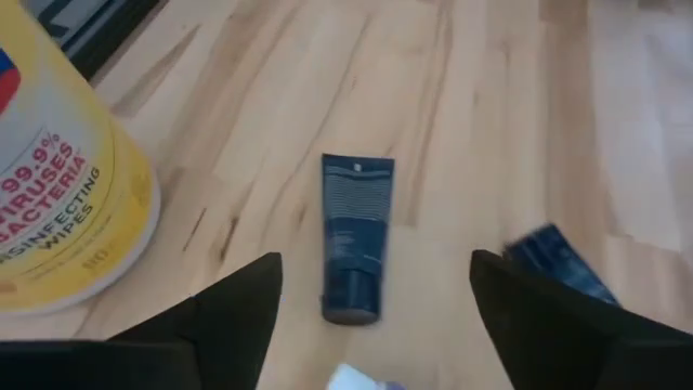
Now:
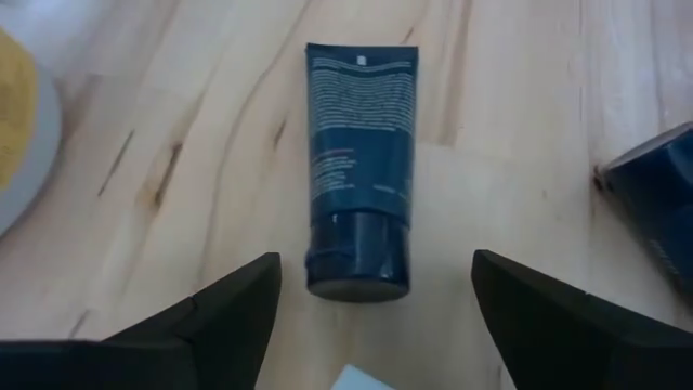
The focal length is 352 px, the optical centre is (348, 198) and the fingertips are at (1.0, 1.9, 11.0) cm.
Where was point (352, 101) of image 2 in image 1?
[351, 200]
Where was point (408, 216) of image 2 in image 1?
[383, 273]
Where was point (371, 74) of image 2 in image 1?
[364, 178]
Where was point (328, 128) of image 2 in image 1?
[336, 217]
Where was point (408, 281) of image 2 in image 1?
[380, 312]
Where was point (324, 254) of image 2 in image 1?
[331, 294]
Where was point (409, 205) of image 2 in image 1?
[384, 266]
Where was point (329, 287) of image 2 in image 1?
[334, 314]
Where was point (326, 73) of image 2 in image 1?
[335, 177]
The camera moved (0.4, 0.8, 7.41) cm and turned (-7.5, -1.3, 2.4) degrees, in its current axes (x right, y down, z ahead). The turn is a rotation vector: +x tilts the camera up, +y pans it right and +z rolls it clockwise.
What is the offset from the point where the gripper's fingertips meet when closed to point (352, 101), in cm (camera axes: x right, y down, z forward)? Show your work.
Match in image 1: (351, 200)
Lens distortion: small
Corrected for the turn = (351, 200) rotated by (7.5, 1.3, -2.4) degrees = (358, 153)
Disparity in y = 153 − 101 = 52 px
Pixels from centre = 153 − 198 = -45 px
Depth = (focal length × move down − pixels from centre × move ahead) ÷ disparity = (352 × 0.8 − (-45) × 7.41) ÷ 52 = (281.6 − (-333.45)) ÷ 52 = 615.05 ÷ 52 = 11.8 cm
Right of the camera = (x − centre x) × depth ÷ focal length = (352 − 348) × 11.8 ÷ 352 = 0.1 cm
Down from the camera = (y − centre y) × depth ÷ focal length = (101 − 198) × 11.8 ÷ 352 = -3.3 cm
From the fingertips = (right, down, depth) − fingertips = (0.1, -3.3, 11.8) − (1.0, 1.9, 11.0) = (-0.9, -5.2, 0.8) cm
Is that point where the fingertips would close? no
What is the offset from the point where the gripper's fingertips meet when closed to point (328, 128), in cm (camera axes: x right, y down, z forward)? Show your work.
Match in image 1: (336, 217)
Lens distortion: small
Corrected for the turn = (336, 217) rotated by (7.5, 1.3, -2.4) degrees = (344, 171)
Disparity in y = 171 − 128 = 43 px
Pixels from centre = 171 − 198 = -27 px
Depth = (focal length × move down − pixels from centre × move ahead) ÷ disparity = (352 × 0.8 − (-27) × 7.41) ÷ 43 = (281.6 − (-200.07)) ÷ 43 = 481.67 ÷ 43 = 11.2 cm
Right of the camera = (x − centre x) × depth ÷ focal length = (328 − 348) × 11.2 ÷ 352 = -0.6 cm
Down from the camera = (y − centre y) × depth ÷ focal length = (128 − 198) × 11.2 ÷ 352 = -2.2 cm
From the fingertips = (right, down, depth) − fingertips = (-0.6, -2.2, 11.2) − (1.0, 1.9, 11.0) = (-1.6, -4.1, 0.2) cm
Is that point where the fingertips would close? no
